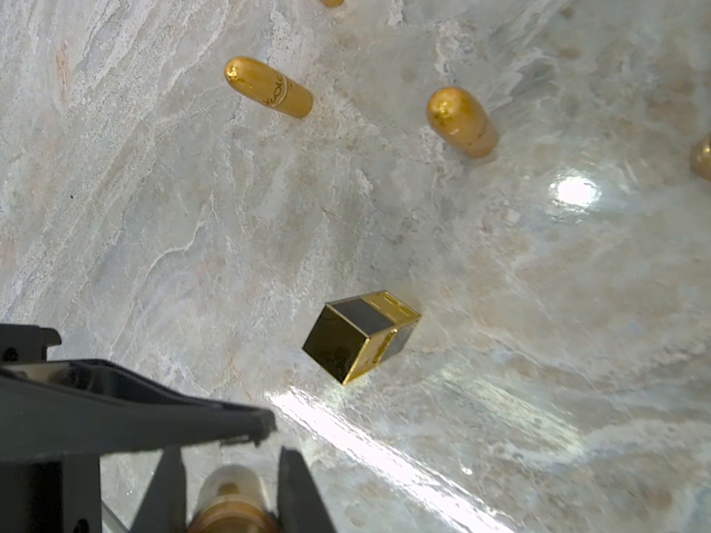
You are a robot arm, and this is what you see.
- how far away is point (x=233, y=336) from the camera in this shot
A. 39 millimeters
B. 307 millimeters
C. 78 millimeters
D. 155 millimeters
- B.
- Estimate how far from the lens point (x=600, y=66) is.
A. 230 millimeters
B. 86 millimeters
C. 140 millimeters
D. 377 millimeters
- A.
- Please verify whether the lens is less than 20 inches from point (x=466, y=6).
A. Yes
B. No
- A.
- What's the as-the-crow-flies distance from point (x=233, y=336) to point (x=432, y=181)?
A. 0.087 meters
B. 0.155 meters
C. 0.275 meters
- B.
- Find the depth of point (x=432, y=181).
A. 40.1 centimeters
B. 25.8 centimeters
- B.
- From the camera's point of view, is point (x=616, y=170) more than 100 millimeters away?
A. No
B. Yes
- B.
